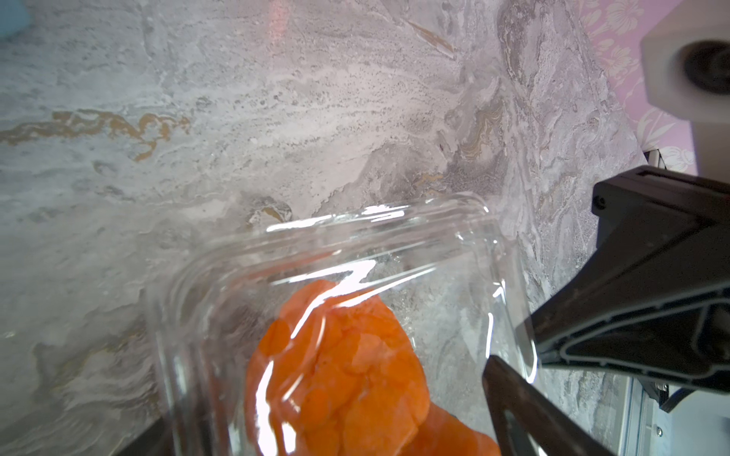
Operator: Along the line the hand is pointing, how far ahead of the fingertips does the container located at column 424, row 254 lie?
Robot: Approximately 3.5 in.
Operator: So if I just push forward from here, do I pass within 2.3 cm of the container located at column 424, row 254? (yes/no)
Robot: No.
